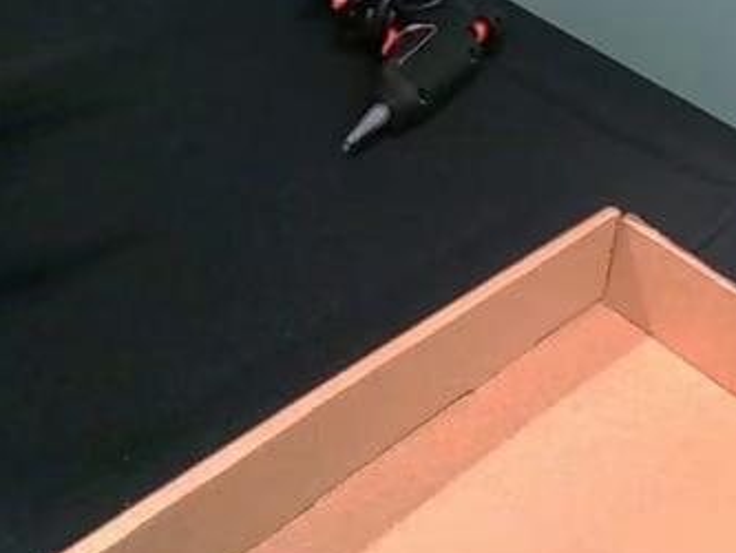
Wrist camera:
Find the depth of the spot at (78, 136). ~15.2 inches.
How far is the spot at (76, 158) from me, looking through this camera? ~14.8 inches.
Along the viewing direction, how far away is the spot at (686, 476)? ~10.0 inches.
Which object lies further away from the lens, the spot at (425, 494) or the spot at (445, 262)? The spot at (445, 262).
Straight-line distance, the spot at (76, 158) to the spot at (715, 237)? ~10.3 inches.
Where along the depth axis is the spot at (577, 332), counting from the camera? ~11.8 inches.
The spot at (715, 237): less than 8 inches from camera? Nope.
